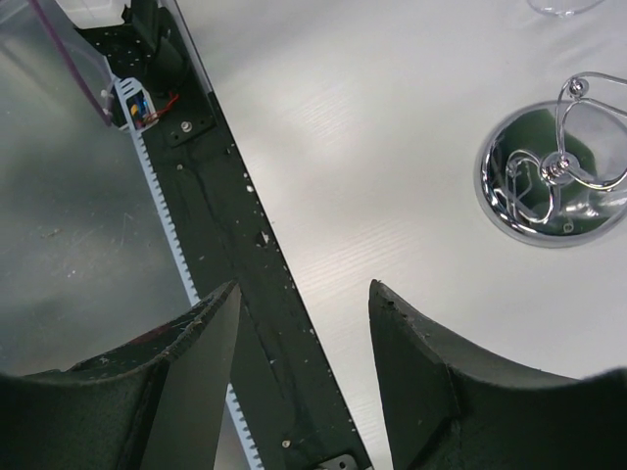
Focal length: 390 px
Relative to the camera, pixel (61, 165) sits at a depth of 54 centimeters.
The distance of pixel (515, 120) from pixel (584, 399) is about 42 centimeters.
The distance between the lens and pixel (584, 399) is 4 centimeters.
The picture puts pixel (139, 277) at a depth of 49 centimeters.
